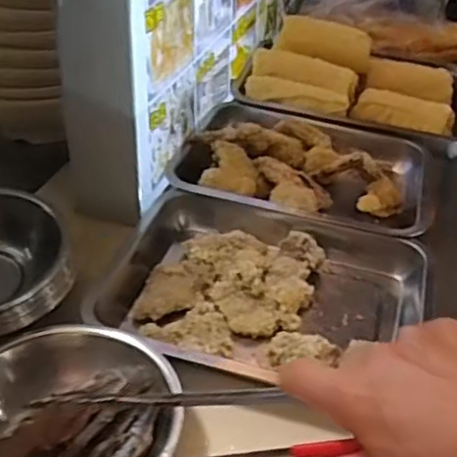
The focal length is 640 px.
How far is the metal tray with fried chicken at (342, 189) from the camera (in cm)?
75.6
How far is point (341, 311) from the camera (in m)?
0.577
